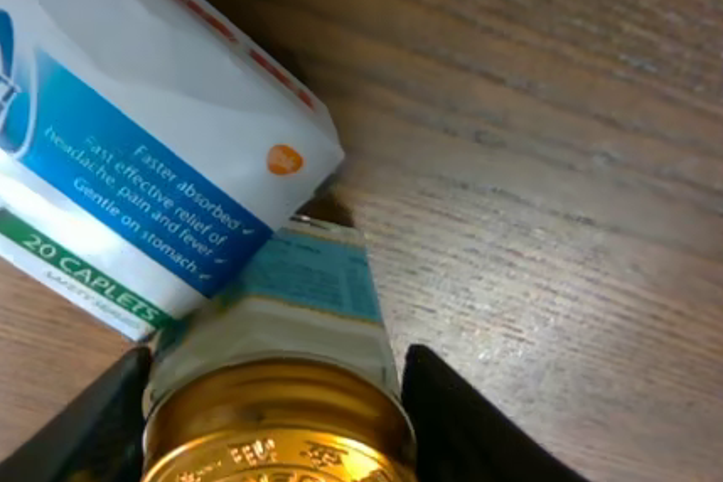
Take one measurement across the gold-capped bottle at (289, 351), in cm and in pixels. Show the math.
Physical span ≈ 3.6 cm
Endpoints: (157, 351), (391, 351)
Span in the image = 391 - 157 = 234 px
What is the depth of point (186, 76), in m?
0.072
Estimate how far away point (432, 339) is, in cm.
12.7
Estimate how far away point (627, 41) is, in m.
0.097
